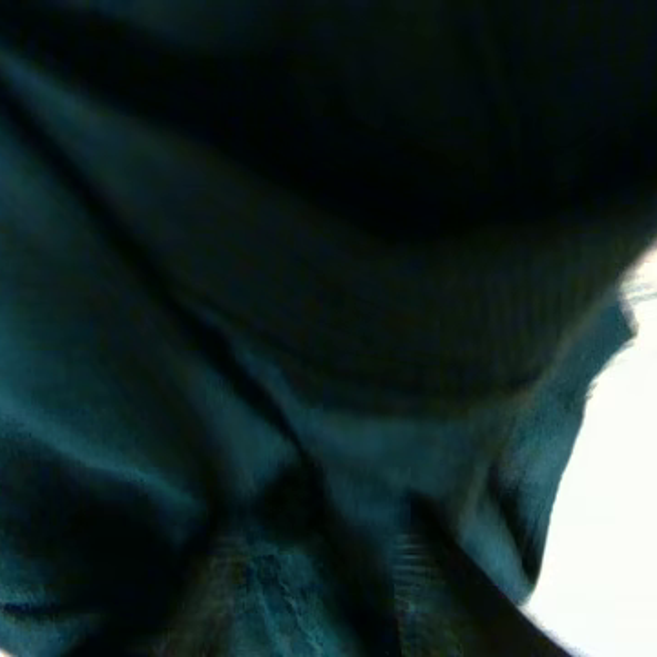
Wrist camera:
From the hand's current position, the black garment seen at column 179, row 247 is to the left.
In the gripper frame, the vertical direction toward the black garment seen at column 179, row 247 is up.
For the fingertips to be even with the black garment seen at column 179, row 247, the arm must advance 0.029 m.
